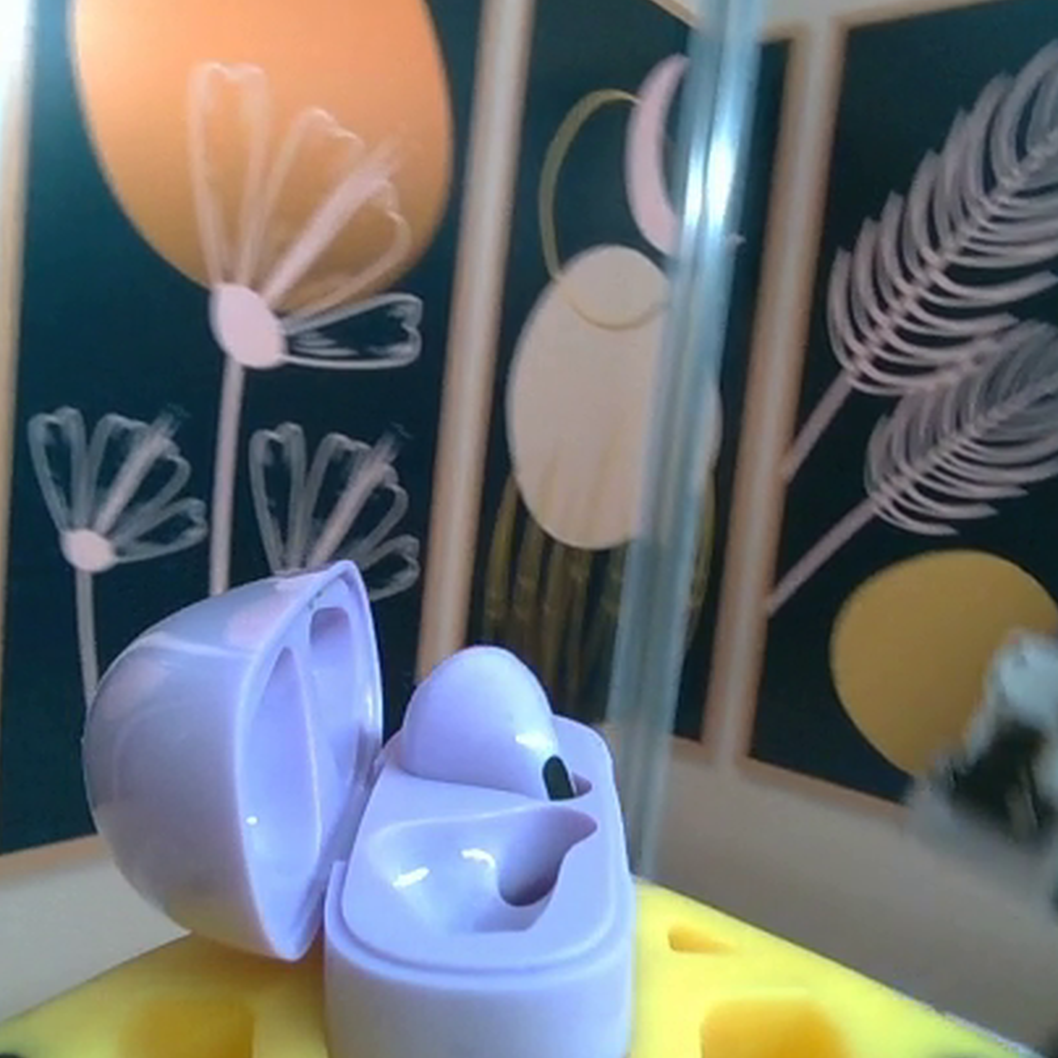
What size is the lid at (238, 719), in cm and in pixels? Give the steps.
Actual span ~ 2.7 cm
Opposite edges: (176, 921), (282, 581)
Span in the image = sqrt((282 - 176)**2 + (921 - 581)**2) = 356 px
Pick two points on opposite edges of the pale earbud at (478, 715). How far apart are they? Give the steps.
Actual span ~ 1.2 cm
Opposite edges: (410, 704), (554, 729)
Span in the image = sqrt((554 - 410)**2 + (729 - 704)**2) = 146 px
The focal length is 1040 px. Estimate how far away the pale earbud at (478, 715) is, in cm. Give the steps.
Distance = focal length * actual span / span in the image = 1040 * 1.2 / 146 = 8.5 cm
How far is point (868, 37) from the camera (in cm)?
81.6
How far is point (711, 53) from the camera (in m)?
0.88
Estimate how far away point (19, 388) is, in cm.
52.0
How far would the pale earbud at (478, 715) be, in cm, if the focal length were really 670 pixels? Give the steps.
Distance = focal length * actual span / span in the image = 670 * 1.2 / 146 = 5.5 cm
